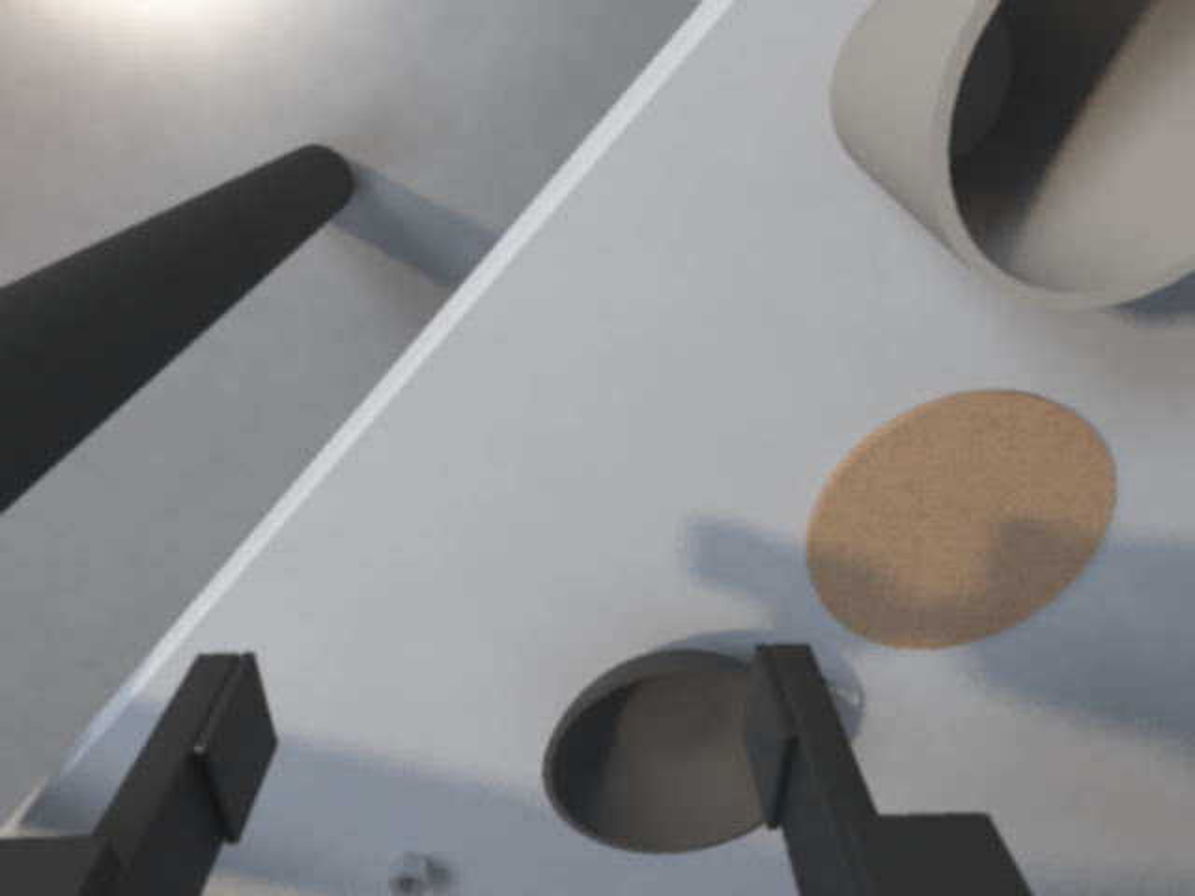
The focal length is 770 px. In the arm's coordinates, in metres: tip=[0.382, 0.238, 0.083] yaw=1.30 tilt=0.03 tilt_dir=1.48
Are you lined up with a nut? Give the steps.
Nut: pixel (411, 874)
Where the gripper would land: (520, 429)
Error right in the picture ≈ -0.050 m
Error up in the picture ≈ -0.193 m
Picture right, in the arm's axes = (cos(yaw), sin(yaw)) = (cos(1.30), sin(1.30)) = (0.267, 0.964)
Picture up, in the arm's axes = (-sin(yaw), cos(yaw)) = (-0.964, 0.267)
Move = error right × picture right + error up × picture up = -0.050 × (0.267, 0.964) + (-0.193) × (-0.964, 0.267) = (0.173, -0.100) m
Goal = tip + move = (0.382, 0.238) + (0.173, -0.100) = (0.555, 0.138) m
Length of the move = √(0.173² + (-0.100)²) = 0.200 m
Lined up (within 0.02 m)? 0.200 ≥ 0.02, so no
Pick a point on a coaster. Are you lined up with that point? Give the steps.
Coaster: pixel (958, 519)
Where the gripper would land: (520, 429)
Error right in the picture ≈ 0.139 m
Error up in the picture ≈ -0.034 m
Picture right, in the arm's axes = (cos(yaw), sin(yaw)) = (cos(1.30), sin(1.30)) = (0.267, 0.964)
Picture up, in the arm's axes = (-sin(yaw), cos(yaw)) = (-0.964, 0.267)
Move = error right × picture right + error up × picture up = 0.139 × (0.267, 0.964) + (-0.034) × (-0.964, 0.267) = (0.070, 0.125) m
Goal = tip + move = (0.382, 0.238) + (0.070, 0.125) = (0.452, 0.363) m
Length of the move = √(0.070² + 0.125²) = 0.143 m
Lined up (within 0.02 m)? 0.143 ≥ 0.02, so no
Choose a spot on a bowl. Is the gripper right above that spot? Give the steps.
Bowl: pixel (656, 755)
Where the gripper would land: (520, 429)
Error right in the picture ≈ 0.046 m
Error up in the picture ≈ -0.137 m
Picture right, in the arm's axes = (cos(yaw), sin(yaw)) = (cos(1.30), sin(1.30)) = (0.267, 0.964)
Picture up, in the arm's axes = (-sin(yaw), cos(yaw)) = (-0.964, 0.267)
Move = error right × picture right + error up × picture up = 0.046 × (0.267, 0.964) + (-0.137) × (-0.964, 0.267) = (0.144, 0.008) m
Goal = tip + move = (0.382, 0.238) + (0.144, 0.008) = (0.526, 0.246) m
Length of the move = √(0.144² + 0.008²) = 0.144 m
Lined up (within 0.02 m)? 0.144 ≥ 0.02, so no
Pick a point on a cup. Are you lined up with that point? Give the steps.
Cup: pixel (1033, 137)
Where the gripper would land: (520, 429)
Error right in the picture ≈ 0.121 m
Error up in the picture ≈ 0.082 m
Picture right, in the arm's axes = (cos(yaw), sin(yaw)) = (cos(1.30), sin(1.30)) = (0.267, 0.964)
Picture up, in the arm's axes = (-sin(yaw), cos(yaw)) = (-0.964, 0.267)
Move = error right × picture right + error up × picture up = 0.121 × (0.267, 0.964) + 0.082 × (-0.964, 0.267) = (-0.047, 0.139) m
Goal = tip + move = (0.382, 0.238) + (-0.047, 0.139) = (0.335, 0.377) m
Length of the move = √((-0.047)² + 0.139²) = 0.147 m
Lined up (within 0.02 m)? 0.147 ≥ 0.02, so no
